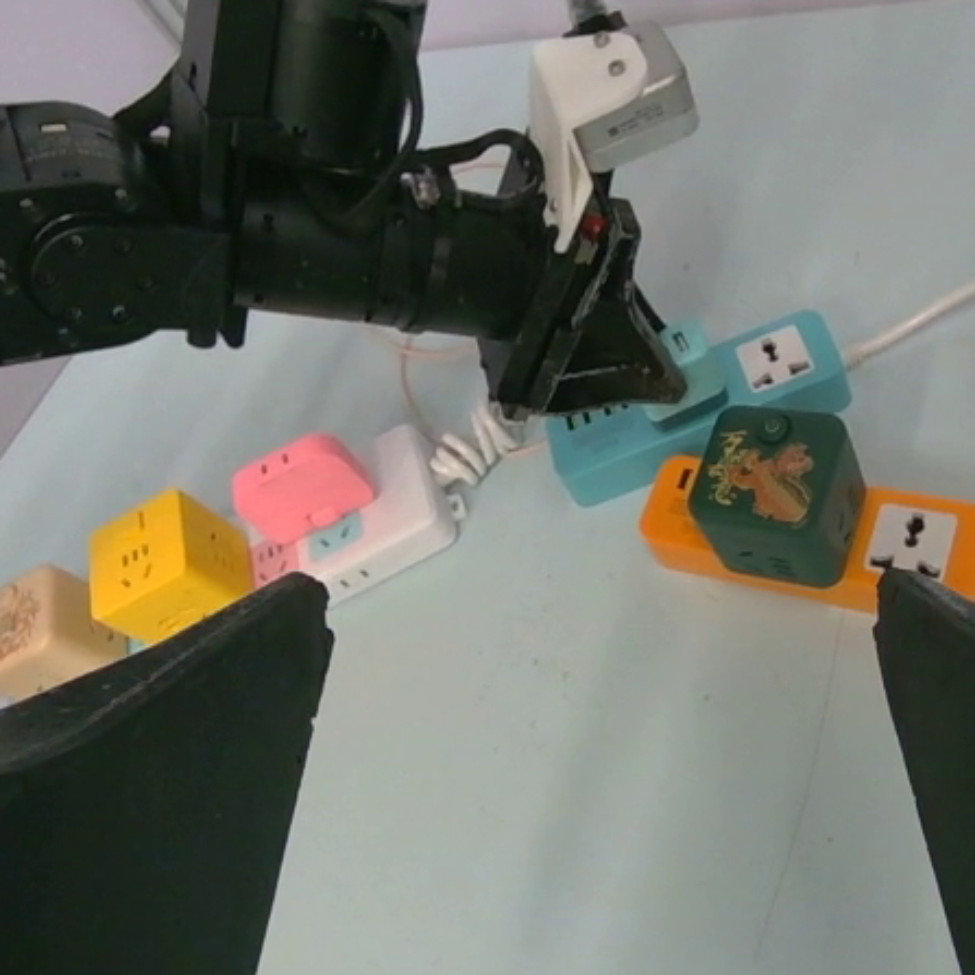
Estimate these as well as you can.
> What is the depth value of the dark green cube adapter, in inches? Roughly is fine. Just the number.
15
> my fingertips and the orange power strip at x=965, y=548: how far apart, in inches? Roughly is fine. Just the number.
12
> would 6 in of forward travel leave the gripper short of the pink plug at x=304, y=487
yes
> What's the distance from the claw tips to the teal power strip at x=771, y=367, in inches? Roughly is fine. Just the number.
14
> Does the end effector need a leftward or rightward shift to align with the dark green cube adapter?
right
